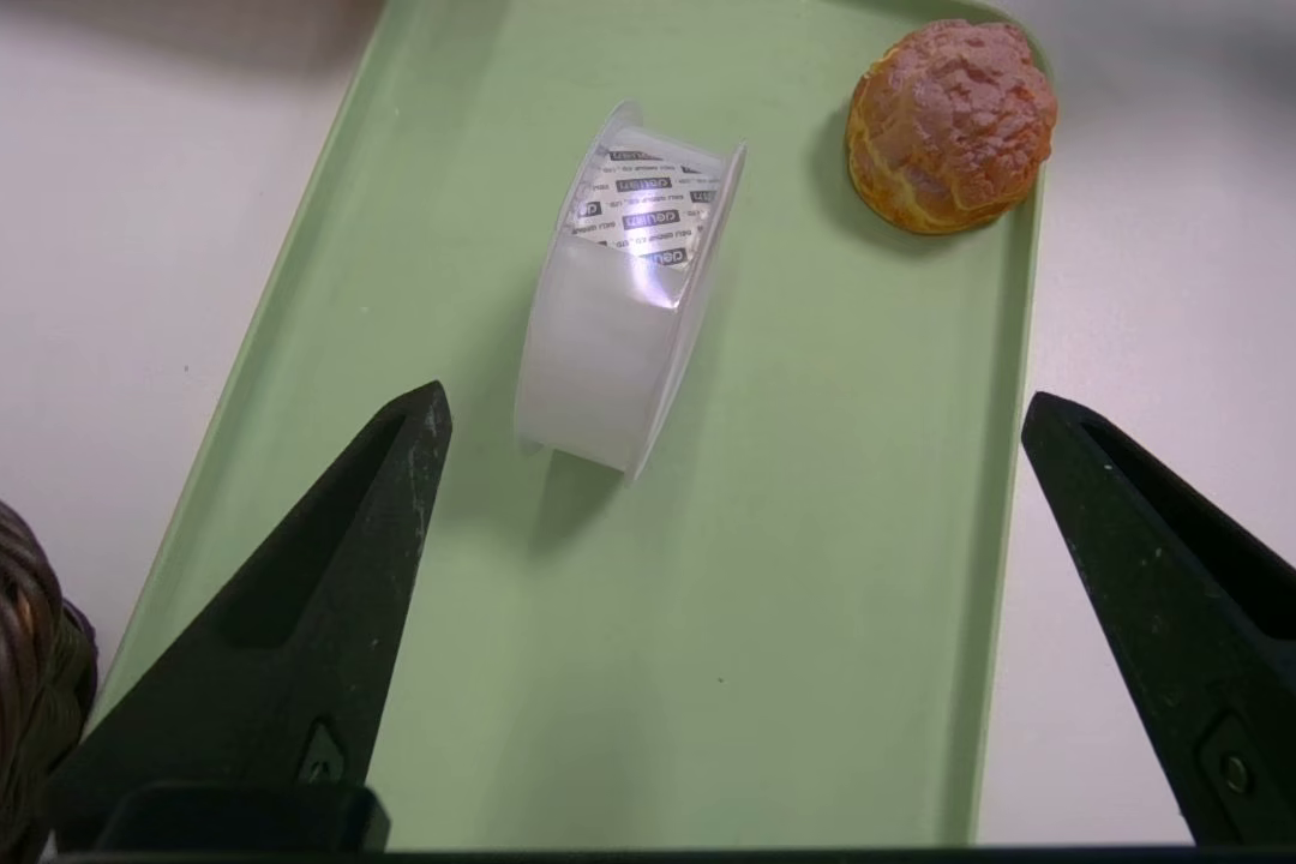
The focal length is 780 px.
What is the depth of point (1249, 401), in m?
0.301
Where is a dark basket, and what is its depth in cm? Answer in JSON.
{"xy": [1, 637], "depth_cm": 15.0}
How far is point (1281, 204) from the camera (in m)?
0.327
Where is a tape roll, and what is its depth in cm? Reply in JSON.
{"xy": [619, 301], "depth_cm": 18.4}
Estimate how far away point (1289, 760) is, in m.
0.068
